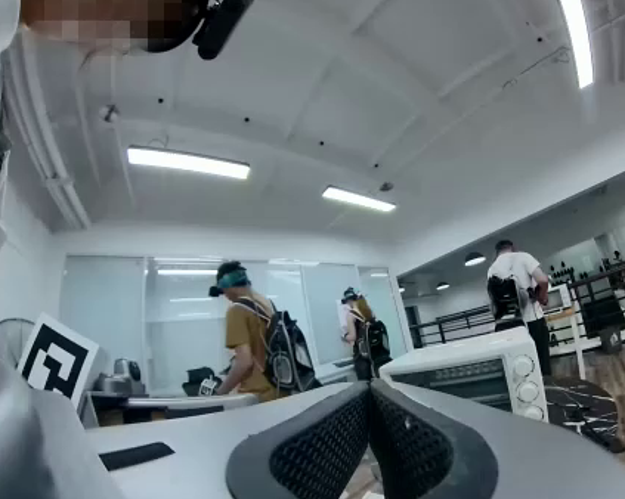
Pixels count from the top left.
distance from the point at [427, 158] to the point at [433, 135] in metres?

Estimated: 0.46 m.

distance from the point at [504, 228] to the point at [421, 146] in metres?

Estimated: 1.80 m.

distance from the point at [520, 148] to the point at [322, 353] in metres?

Estimated: 4.28 m.

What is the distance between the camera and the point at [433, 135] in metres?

About 2.90 m.

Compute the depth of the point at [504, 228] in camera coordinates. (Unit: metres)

Roughly 2.57 m.

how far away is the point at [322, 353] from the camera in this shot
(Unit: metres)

It's roughly 3.13 m from the lens.

